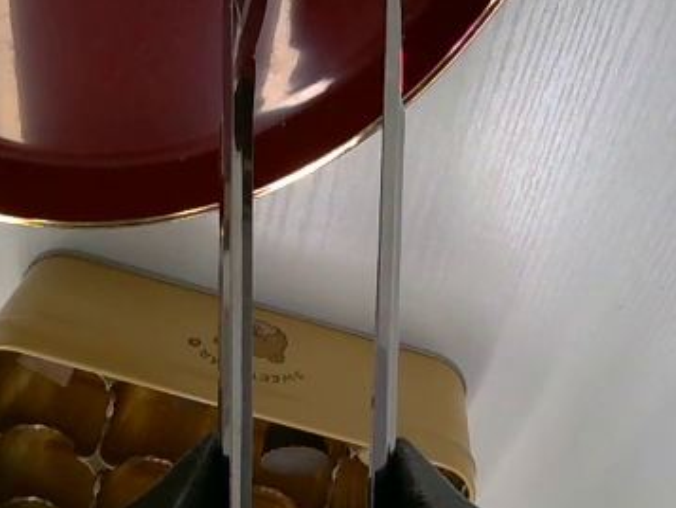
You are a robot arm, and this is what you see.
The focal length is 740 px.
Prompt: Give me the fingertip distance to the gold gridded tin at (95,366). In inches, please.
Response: 4.4 inches

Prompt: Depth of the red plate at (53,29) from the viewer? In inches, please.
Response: 8.8 inches

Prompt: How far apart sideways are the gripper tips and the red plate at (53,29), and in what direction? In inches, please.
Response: Left by 3.1 inches

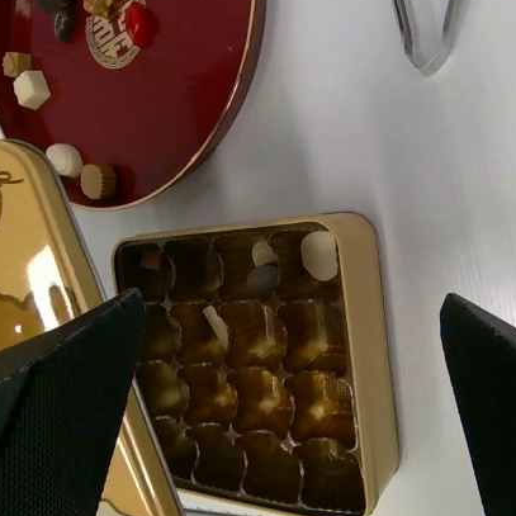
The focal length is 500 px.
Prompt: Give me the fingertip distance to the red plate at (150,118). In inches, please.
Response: 11.6 inches

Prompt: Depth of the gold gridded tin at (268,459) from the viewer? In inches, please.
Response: 12.5 inches

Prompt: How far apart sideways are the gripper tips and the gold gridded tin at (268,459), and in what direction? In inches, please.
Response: Left by 0.7 inches

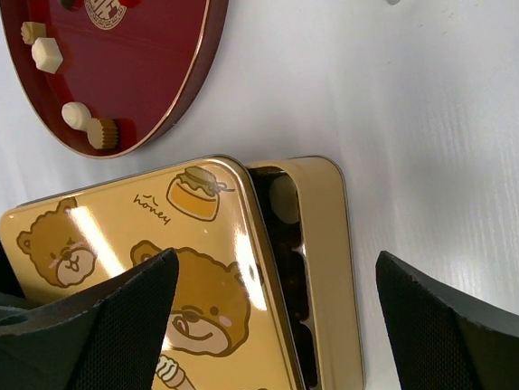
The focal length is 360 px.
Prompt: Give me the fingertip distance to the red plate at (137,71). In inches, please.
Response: 9.8 inches

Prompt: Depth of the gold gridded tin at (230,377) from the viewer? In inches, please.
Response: 8.1 inches

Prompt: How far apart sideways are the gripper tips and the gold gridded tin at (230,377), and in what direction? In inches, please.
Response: Left by 1.1 inches

